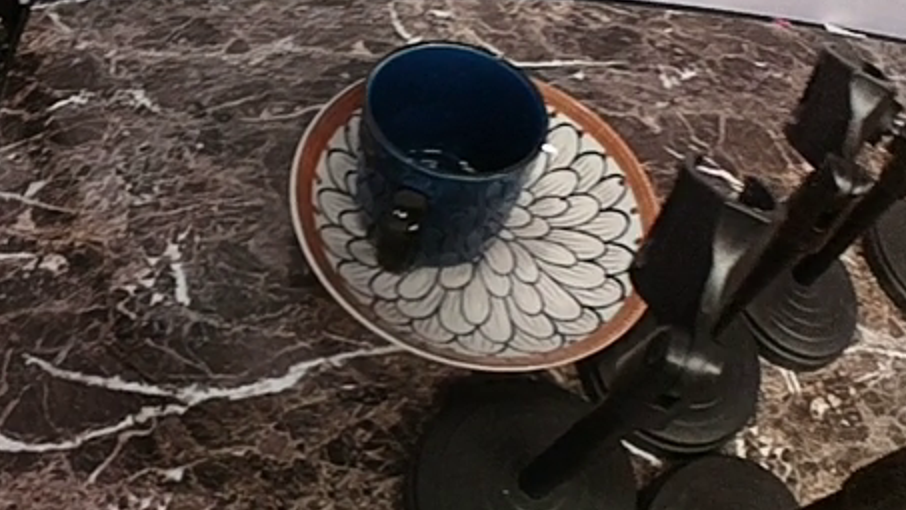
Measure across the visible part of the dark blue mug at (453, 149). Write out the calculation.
Actual size ~ 11.1 cm
Endpoints: (453, 45), (453, 263)
Size in the image = 263 - 45 = 218 px
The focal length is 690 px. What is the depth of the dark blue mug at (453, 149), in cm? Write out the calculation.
Distance from the camera = focal length * actual size / size in the image = 690 * 11.1 / 218 = 35.1 cm
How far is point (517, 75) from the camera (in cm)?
33.3
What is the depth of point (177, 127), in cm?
41.0
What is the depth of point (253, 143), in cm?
41.0
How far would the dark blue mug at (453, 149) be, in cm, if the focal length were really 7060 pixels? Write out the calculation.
Distance from the camera = focal length * actual size / size in the image = 7060 * 11.1 / 218 = 359.5 cm
